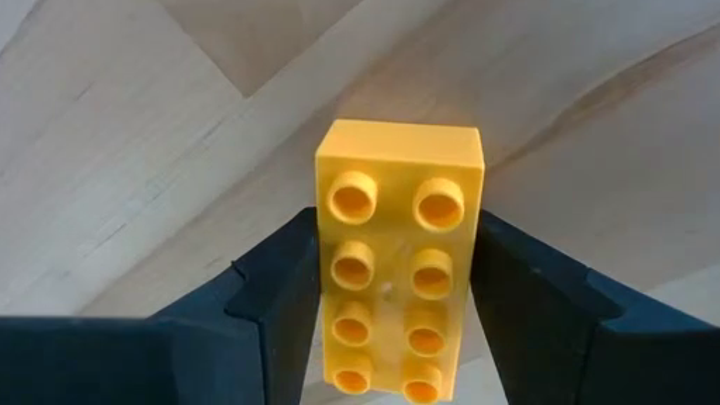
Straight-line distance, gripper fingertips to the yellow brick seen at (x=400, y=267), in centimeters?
Measured at the fingertips, my distance to the yellow brick seen at (x=400, y=267) is 2.0cm.
